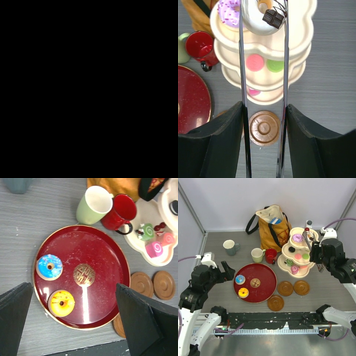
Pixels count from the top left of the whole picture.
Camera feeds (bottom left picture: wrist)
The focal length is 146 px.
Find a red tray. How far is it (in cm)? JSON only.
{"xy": [105, 263], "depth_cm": 47.1}
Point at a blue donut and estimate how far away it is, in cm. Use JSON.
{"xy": [49, 267], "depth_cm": 39.5}
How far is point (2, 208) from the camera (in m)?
0.392
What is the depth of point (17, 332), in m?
0.112
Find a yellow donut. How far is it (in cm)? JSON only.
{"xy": [61, 303], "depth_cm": 39.4}
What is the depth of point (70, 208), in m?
0.467
